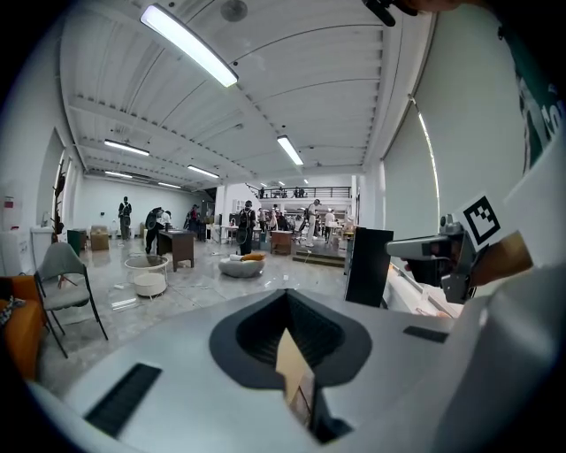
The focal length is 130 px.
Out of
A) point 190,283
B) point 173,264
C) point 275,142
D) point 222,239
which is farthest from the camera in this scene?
point 222,239

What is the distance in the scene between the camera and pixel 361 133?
2.130 m

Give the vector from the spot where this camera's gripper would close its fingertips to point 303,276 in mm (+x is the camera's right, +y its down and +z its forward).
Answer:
(396, 1010, 2505)

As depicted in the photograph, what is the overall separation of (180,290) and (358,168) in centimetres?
504.2

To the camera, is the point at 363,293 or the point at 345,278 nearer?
the point at 363,293

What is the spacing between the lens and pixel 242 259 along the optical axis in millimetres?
2284

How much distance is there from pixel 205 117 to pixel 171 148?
6.020 ft

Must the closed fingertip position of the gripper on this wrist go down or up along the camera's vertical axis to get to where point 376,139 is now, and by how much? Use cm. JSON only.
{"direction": "up", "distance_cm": 168.5}

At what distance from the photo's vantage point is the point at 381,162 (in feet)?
7.944

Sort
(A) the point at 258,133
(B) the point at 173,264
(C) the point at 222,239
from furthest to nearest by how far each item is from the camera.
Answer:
1. (C) the point at 222,239
2. (A) the point at 258,133
3. (B) the point at 173,264

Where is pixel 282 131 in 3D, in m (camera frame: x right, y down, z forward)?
(-0.031, -1.914, 2.410)

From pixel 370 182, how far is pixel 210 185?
19.750 ft

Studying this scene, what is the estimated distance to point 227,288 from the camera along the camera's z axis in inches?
73.59

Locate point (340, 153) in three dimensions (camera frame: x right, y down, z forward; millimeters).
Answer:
(1469, -1844, 3062)

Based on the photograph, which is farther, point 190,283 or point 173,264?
point 173,264

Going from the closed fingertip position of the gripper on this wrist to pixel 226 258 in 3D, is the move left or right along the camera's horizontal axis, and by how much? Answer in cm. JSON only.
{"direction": "left", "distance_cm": 108.8}

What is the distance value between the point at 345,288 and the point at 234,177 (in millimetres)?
5414

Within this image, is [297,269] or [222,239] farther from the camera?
[222,239]

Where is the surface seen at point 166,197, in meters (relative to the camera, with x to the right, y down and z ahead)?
(-5.412, -1.246, 4.934)

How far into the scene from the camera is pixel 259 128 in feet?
7.657

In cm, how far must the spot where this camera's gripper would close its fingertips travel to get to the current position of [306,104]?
249.9

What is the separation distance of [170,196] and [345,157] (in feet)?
23.753

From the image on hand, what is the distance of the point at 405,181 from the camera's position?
1505 millimetres

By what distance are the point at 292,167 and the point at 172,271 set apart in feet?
14.359

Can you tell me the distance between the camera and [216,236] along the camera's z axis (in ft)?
18.243

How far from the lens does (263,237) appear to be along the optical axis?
5.161m

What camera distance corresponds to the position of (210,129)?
2239mm
